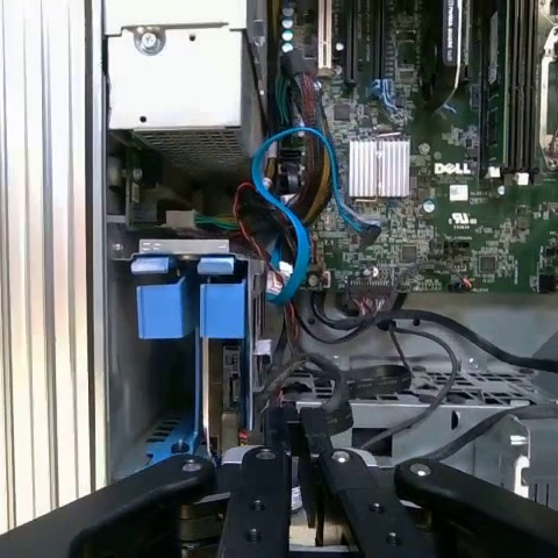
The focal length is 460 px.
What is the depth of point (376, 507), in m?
0.089
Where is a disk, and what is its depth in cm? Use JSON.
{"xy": [223, 310], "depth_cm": 22.1}
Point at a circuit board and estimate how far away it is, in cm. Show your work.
Position in the image: (442, 174)
Edges: (469, 278), (475, 25)
Size in the image = √((475 − 469)² + (278 − 25)²) = 253 px
Physical size ≈ 18.2 cm
Distance = focal length × physical size ÷ size in the image = 460 × 18.2 ÷ 253 = 33.1 cm
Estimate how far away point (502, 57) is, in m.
0.311
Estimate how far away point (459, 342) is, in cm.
35.5
